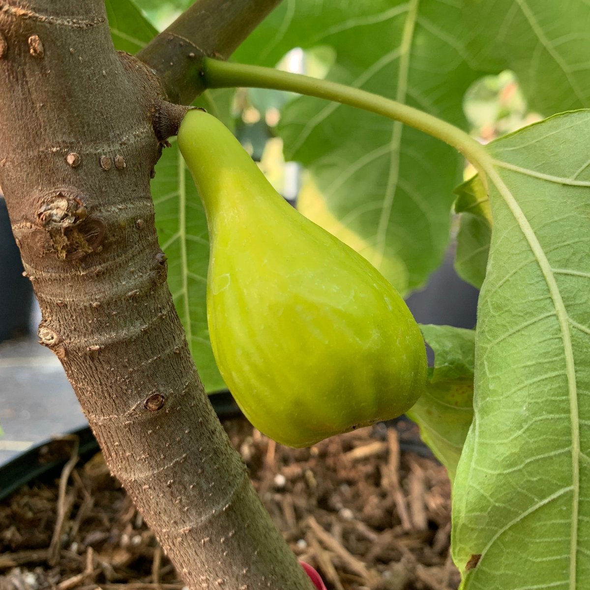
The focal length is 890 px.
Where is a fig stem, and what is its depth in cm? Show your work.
Pixel: (349, 98)
Opposite edges: (203, 60), (488, 154)
Span in the image = sqrt((488 - 203)^2 + (154 - 60)^2) = 300 px
Actual span: about 7.0 cm
Depth = focal length * actual span / span in the image = 890 * 7.0 / 300 = 20.8 cm
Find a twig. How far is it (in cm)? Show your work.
Pixel: (62, 501)
Opposite edges: (52, 564), (73, 434)
Span in the image = sqrt((73 - 52)^2 + (564 - 434)^2) = 132 px
Actual span: about 4.7 cm
Depth = focal length * actual span / span in the image = 890 * 4.7 / 132 = 31.7 cm
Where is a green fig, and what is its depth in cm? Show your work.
Pixel: (296, 306)
Opposite edges: (185, 117), (367, 424)
Span in the image = sqrt((367 - 185)^2 + (424 - 117)^2) = 357 px
Actual span: about 7.0 cm
Depth = focal length * actual span / span in the image = 890 * 7.0 / 357 = 17.5 cm
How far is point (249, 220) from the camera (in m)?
0.179
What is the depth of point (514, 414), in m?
0.183
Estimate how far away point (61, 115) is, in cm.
17.1
